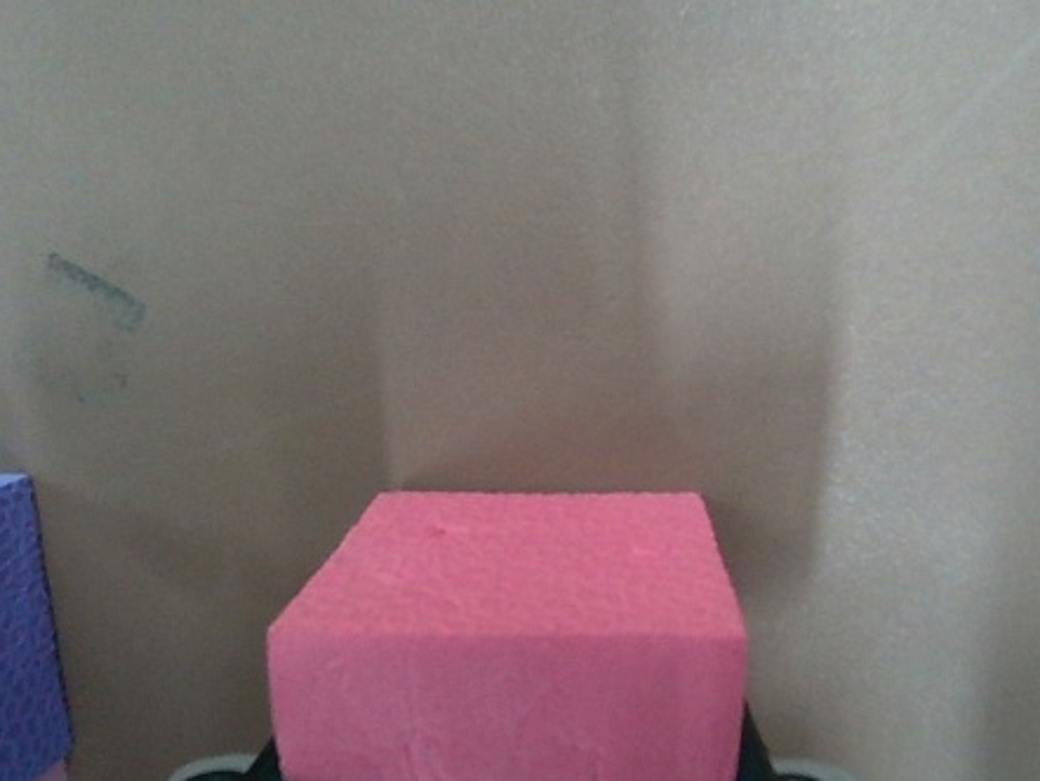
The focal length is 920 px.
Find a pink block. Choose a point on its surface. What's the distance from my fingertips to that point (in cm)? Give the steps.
Where the fingertips would meet: pixel (529, 742), depth ≈ 16.4 cm
Pink block: pixel (509, 671), depth ≈ 11.1 cm
Forward = object depth - fingertip depth = 11.1 - 16.4 = -5.3 cm
Right of the fingertips ≈ 0.1 cm
Down from the fingertips ≈ -2.9 cm
Straight-line distance = √(forward² + right² + down²) = √((-5.3)² + 0.1² + (-2.9)²) = 6.0 cm
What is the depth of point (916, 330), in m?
0.157
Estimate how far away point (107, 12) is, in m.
0.156
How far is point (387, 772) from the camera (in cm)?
11.4
